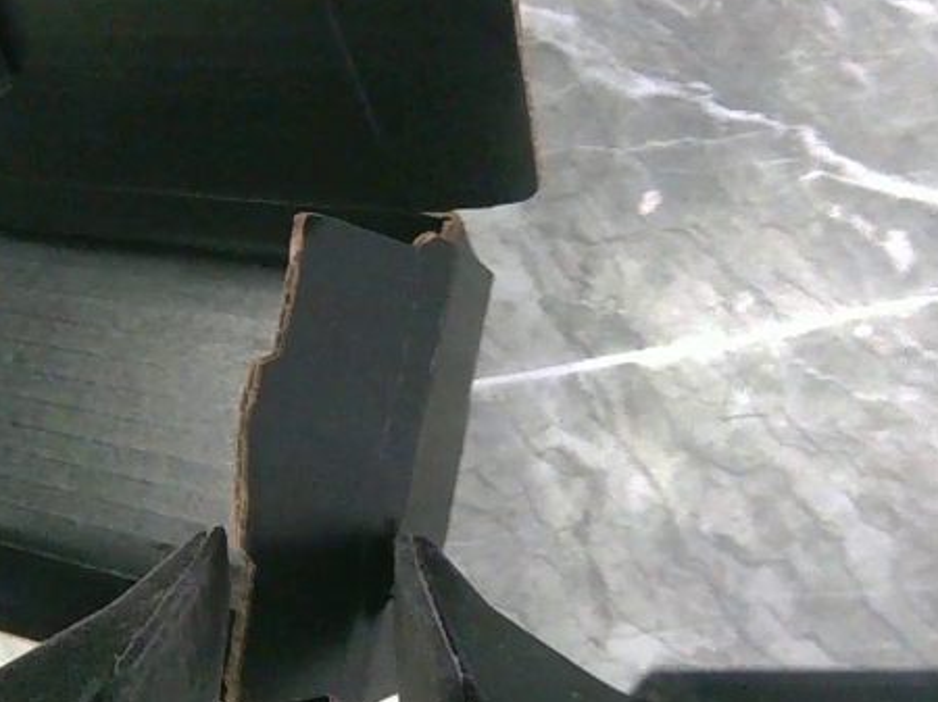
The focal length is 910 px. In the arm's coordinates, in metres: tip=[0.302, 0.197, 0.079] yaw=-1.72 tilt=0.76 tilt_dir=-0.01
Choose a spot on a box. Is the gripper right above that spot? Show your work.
Box: at (111, 334)
Where the gripper would land: (310, 557)
Error right in the image: about -0.055 m
Error up in the image: about 0.037 m
Image right, in the arm's axes = (cos(yaw), sin(yaw)) = (cos(-1.72), sin(-1.72)) = (-0.149, -0.989)
Image up, in the arm's axes = (-sin(yaw), cos(yaw)) = (0.989, -0.149)
Move = error right * image right + error up * image up = -0.055 * (-0.149, -0.989) + 0.037 * (0.989, -0.149) = (0.045, 0.049) m
New position = tip + move = (0.302, 0.197) + (0.045, 0.049) = (0.347, 0.246) m
Length of the move = sqrt(0.045^2 + 0.049^2) = 0.067 m
Lined up (within 0.02 m)? 0.067 >= 0.02, so no
